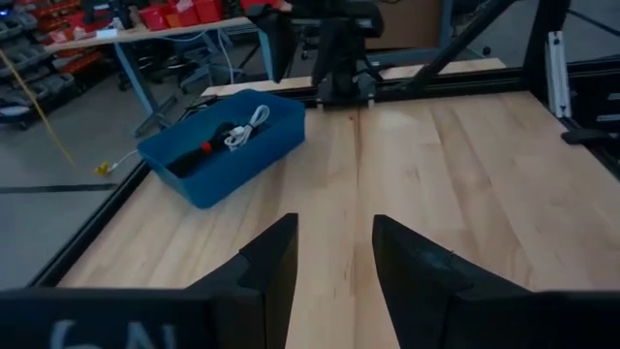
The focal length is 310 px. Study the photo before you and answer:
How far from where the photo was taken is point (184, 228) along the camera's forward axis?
461 millimetres

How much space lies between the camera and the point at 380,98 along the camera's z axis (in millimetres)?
676

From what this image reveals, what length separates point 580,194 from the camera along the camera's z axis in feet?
1.314

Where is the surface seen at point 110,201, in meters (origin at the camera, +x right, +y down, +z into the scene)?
(-0.331, 0.038, 0.512)

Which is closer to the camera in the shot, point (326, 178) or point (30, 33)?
point (326, 178)

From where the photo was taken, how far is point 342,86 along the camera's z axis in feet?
2.155

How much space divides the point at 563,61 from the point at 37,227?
2684 millimetres

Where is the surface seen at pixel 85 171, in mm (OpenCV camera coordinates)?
(-1803, -56, 2473)

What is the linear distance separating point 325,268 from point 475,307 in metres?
0.329

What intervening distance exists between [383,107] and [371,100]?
29 millimetres

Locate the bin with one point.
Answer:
(225, 145)

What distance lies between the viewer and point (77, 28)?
2.404 metres

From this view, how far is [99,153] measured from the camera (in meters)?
2.663

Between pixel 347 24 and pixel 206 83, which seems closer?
pixel 347 24

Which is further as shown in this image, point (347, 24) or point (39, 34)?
point (39, 34)

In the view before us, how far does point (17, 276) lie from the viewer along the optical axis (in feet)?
5.477

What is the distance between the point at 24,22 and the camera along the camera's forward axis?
11.232ft

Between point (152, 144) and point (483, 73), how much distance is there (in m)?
0.684
